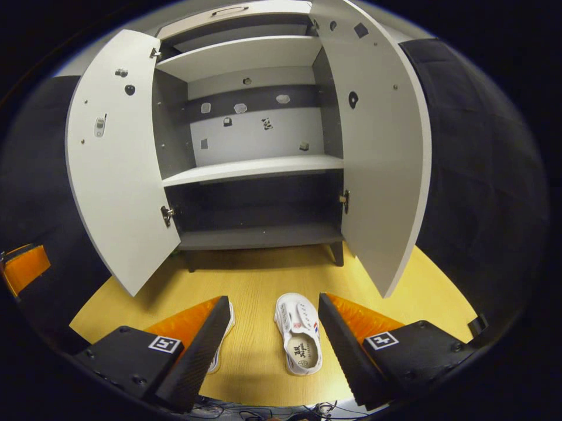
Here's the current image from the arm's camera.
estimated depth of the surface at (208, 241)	48.2 centimetres
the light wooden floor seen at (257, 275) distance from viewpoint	51.3 centimetres
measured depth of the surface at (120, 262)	23.5 centimetres
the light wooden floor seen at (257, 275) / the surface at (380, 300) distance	35.4 centimetres
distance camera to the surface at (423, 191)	16.8 centimetres
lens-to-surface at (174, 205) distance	47.7 centimetres
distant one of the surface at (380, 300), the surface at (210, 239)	The surface at (210, 239)
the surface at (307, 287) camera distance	45.5 centimetres
